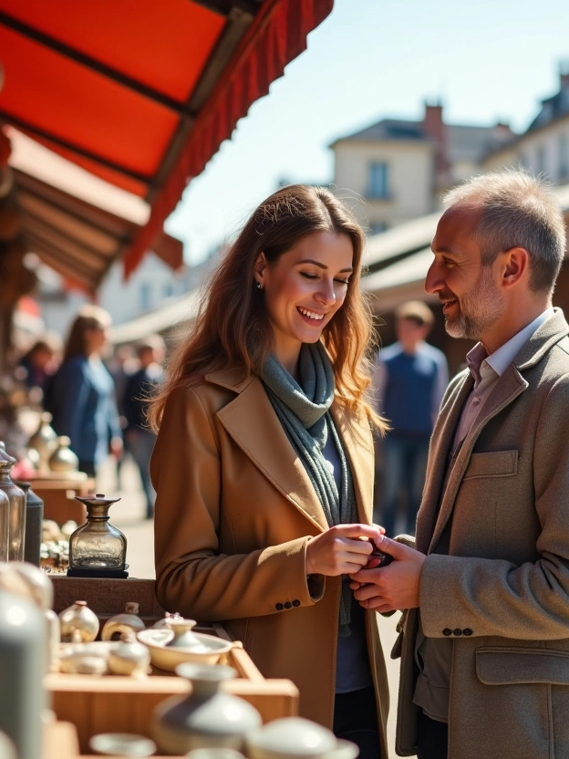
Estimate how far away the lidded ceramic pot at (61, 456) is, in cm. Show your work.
Opposite edges: (63, 435), (63, 475)
Actual size ≈ 17.5 cm
Size in pixels = 475 − 435 = 40 px
Focal length ≈ 1140 px
Depth = focal length × actual size ÷ size in pixels = 1140 × 17.5 ÷ 40 = 498.8 cm
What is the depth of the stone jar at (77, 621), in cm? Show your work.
Opposite edges: (79, 600), (79, 642)
Actual size ≈ 7.6 cm
Size in pixels = 642 − 600 = 42 px
Depth = focal length × actual size ÷ size in pixels = 1140 × 7.6 ÷ 42 = 206.3 cm
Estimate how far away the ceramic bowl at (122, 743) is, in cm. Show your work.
Opposite edges: (89, 742), (156, 747)
Actual size ≈ 9.1 cm
Size in pixels = √((156 − 89)² + (747 − 742)²) = 67 px
Depth = focal length × actual size ÷ size in pixels = 1140 × 9.1 ÷ 67 = 154.8 cm
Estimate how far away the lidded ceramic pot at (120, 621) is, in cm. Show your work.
Opposite edges: (100, 638), (143, 621)
Actual size ≈ 8.9 cm
Size in pixels = √((143 − 100)² + (638 − 621)²) = 46 px
Depth = focal length × actual size ÷ size in pixels = 1140 × 8.9 ÷ 46 = 220.6 cm
